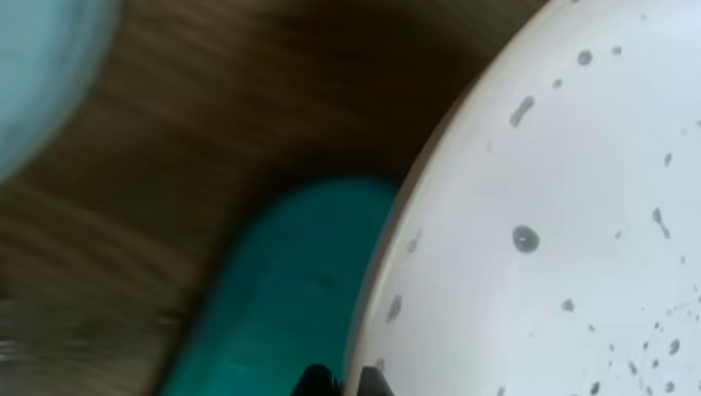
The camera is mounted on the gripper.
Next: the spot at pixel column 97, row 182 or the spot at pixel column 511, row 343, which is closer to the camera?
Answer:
The spot at pixel column 511, row 343
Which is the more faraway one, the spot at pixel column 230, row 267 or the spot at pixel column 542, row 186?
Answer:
The spot at pixel column 230, row 267
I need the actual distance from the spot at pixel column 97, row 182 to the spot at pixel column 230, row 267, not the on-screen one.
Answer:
About 5.6 cm
